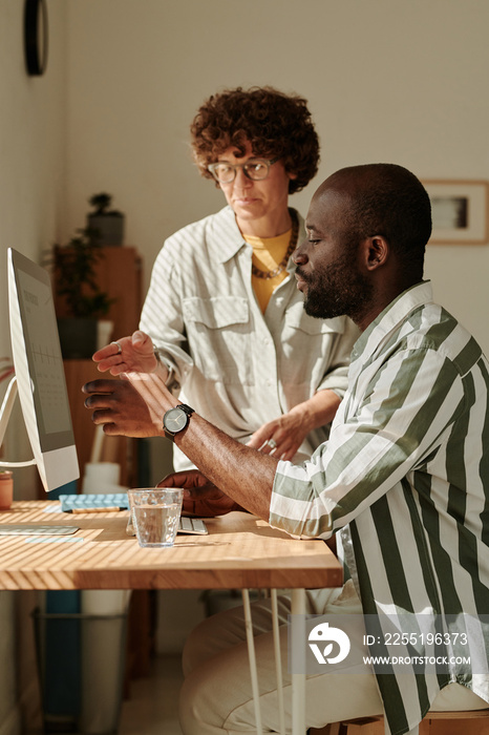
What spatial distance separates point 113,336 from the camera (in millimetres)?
3395

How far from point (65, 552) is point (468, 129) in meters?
3.23

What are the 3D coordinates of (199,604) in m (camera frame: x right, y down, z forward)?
(-0.20, 1.06, 3.72)

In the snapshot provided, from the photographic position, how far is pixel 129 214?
148 inches

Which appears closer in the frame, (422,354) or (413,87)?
(422,354)

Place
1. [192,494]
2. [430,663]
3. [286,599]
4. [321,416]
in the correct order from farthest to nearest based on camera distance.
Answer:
1. [321,416]
2. [286,599]
3. [192,494]
4. [430,663]

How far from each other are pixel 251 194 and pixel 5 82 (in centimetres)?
89

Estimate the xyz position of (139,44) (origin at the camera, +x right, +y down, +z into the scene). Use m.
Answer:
(-0.48, -1.46, 3.75)

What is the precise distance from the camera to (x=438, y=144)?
381 cm

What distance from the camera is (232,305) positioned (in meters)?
2.38

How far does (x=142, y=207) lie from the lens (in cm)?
377

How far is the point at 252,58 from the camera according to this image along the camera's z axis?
3.78 meters

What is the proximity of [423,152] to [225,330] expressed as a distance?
1.88 metres

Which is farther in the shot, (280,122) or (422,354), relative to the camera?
(280,122)

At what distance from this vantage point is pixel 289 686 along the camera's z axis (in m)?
1.31

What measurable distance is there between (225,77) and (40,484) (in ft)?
6.57

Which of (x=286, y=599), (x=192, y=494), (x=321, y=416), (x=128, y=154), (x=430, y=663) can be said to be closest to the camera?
(x=430, y=663)

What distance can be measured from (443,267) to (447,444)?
2.71 meters

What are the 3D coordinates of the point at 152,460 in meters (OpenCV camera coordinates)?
(-0.39, 0.39, 3.53)

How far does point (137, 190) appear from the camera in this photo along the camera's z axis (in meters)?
3.77

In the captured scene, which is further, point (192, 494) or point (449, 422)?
point (192, 494)

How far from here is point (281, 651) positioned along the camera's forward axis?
136 centimetres

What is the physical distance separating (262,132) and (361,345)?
3.68ft
